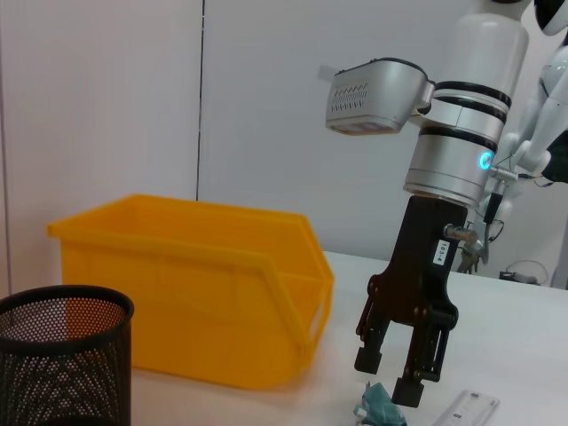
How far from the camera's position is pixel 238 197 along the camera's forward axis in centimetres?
87.3

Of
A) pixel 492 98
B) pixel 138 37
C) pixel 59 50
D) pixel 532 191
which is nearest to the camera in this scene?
pixel 492 98

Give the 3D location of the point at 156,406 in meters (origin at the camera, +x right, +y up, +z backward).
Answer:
(-0.092, -0.145, -0.413)

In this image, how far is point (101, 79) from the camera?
2.021ft

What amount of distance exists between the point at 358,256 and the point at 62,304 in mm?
549

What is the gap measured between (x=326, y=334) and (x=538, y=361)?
0.668 feet

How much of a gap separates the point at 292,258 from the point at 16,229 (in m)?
0.265

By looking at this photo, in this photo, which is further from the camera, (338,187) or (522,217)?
(522,217)

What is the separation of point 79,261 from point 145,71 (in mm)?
333

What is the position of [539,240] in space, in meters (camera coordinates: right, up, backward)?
(1.069, -0.106, -2.237)

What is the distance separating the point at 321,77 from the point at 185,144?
22.9cm

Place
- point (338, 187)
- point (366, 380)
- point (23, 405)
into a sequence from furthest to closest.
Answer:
point (338, 187) → point (366, 380) → point (23, 405)

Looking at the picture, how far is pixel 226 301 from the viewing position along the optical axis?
1.317ft

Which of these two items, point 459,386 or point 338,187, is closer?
point 459,386

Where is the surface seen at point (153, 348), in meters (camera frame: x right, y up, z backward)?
(-0.102, -0.110, -0.446)

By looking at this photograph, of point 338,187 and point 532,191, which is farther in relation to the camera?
point 532,191

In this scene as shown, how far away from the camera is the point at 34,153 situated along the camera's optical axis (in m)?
0.533

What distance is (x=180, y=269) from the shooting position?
1.345 feet

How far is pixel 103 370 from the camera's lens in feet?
1.008

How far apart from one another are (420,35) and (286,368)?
53.6 centimetres

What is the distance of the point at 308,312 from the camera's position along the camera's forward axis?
0.474 meters

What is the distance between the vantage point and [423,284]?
0.407m

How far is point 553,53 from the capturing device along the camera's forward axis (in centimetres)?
185.4
